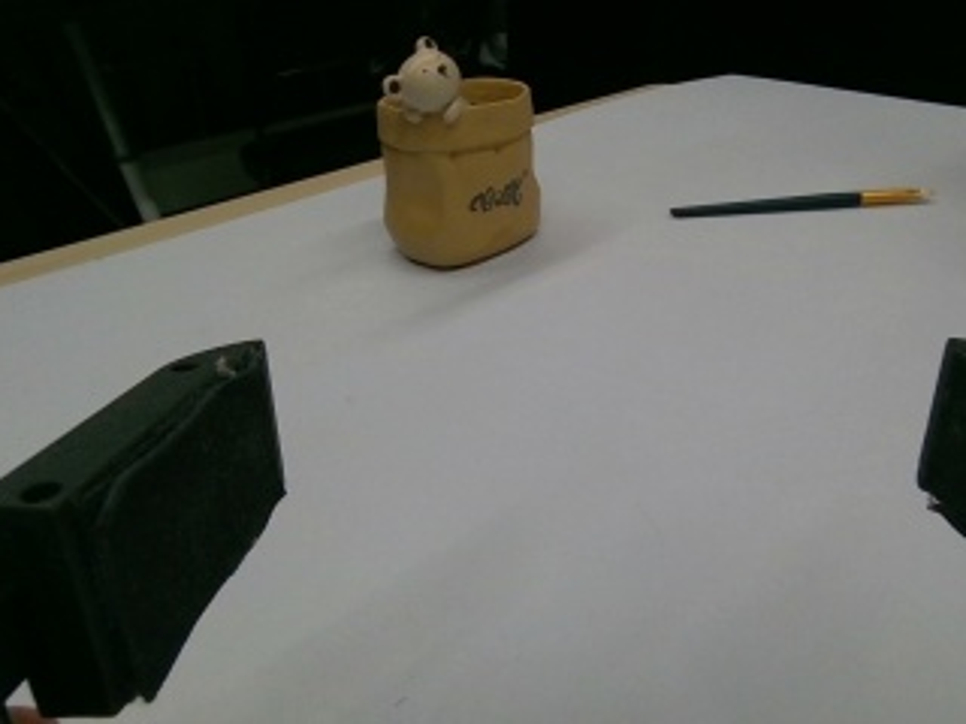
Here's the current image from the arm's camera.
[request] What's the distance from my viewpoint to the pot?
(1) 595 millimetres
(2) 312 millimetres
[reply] 2
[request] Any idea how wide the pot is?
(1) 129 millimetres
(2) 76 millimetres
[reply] 2
